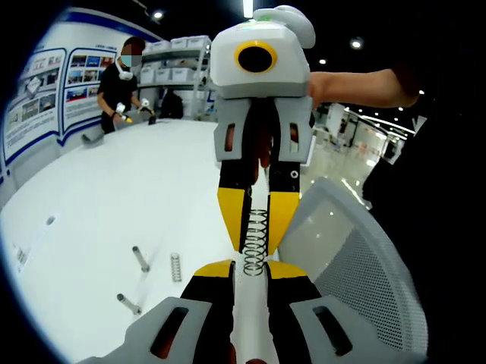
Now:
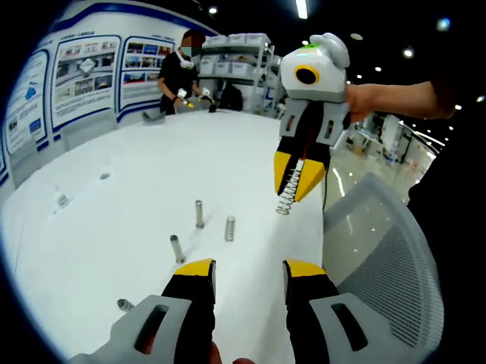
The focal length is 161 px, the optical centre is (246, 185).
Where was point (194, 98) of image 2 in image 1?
[134, 110]
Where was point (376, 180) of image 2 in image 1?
[329, 186]
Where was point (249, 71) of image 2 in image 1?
[189, 76]
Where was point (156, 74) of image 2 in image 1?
[97, 88]
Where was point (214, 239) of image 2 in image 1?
[162, 282]
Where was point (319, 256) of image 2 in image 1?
hidden
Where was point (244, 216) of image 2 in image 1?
[189, 248]
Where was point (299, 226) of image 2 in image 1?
hidden
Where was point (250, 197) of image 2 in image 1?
[192, 224]
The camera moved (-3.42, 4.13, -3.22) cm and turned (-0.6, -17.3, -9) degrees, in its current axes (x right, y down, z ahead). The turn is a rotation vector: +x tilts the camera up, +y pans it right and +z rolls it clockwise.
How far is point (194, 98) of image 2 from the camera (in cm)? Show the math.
Same point in image 1: (134, 110)
Lens distortion: too large to triangulate
Depth ≈ 145.8 cm
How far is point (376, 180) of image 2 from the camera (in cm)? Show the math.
Same point in image 1: (329, 186)
Lens distortion: too large to triangulate
Depth ≈ 26.2 cm
